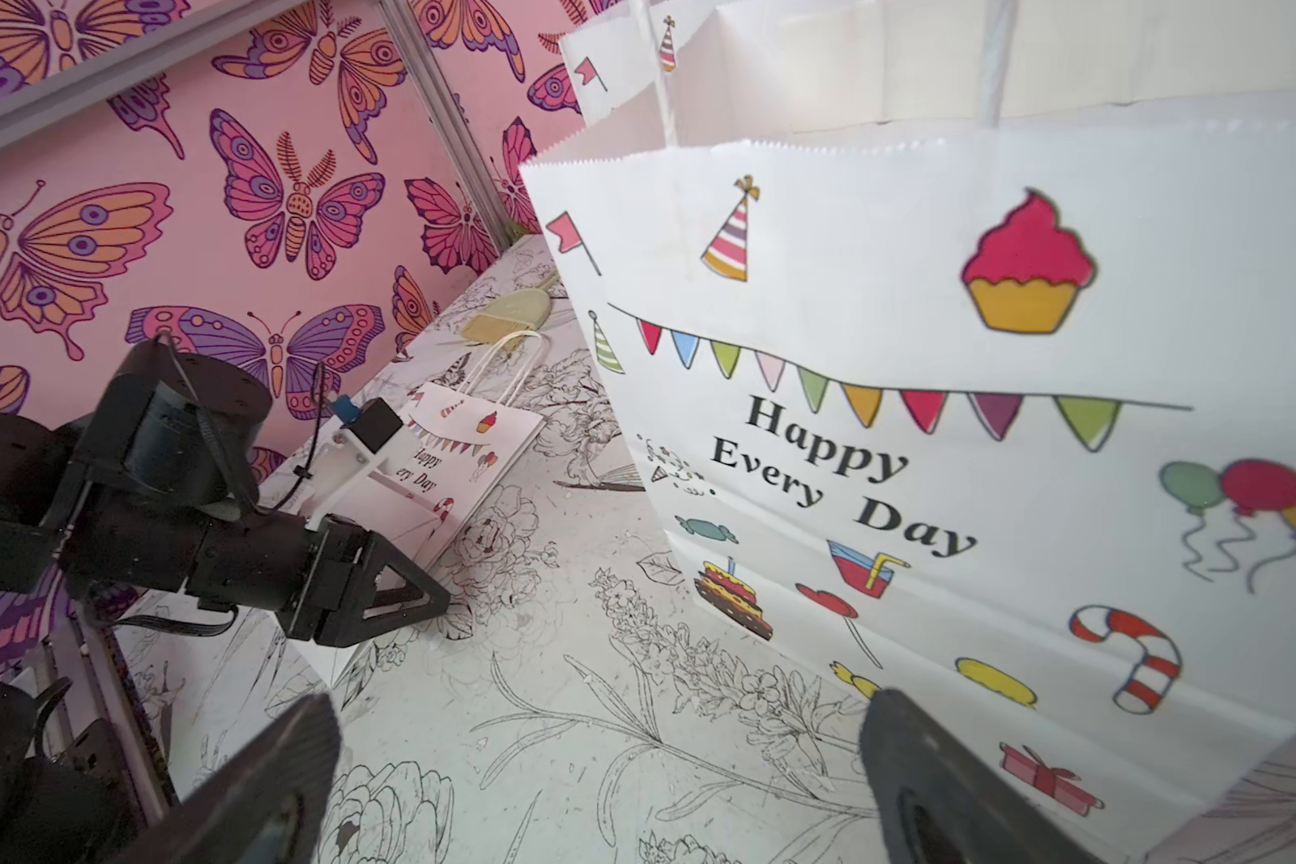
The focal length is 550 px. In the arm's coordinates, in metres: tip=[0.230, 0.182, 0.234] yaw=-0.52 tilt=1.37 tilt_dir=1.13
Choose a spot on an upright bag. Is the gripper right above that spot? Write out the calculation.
Upright bag: at (925, 443)
Spot straight below the gripper: below the picture
Error right in the picture ≈ 0.082 m
Error up in the picture ≈ 0.069 m
Picture right, in the arm's axes = (cos(yaw), sin(yaw)) = (cos(-0.52), sin(-0.52)) = (0.868, -0.497)
Picture up, in the arm's axes = (-sin(yaw), cos(yaw)) = (0.497, 0.868)
Move = error right × picture right + error up × picture up = 0.082 × (0.868, -0.497) + 0.069 × (0.497, 0.868) = (0.105, 0.019) m
Target = tip + move = (0.230, 0.182) + (0.105, 0.019) = (0.335, 0.201) m
Length of the move = √(0.105² + 0.019²) = 0.107 m
Lined up (within 0.02 m)? 0.107 ≥ 0.02, so no
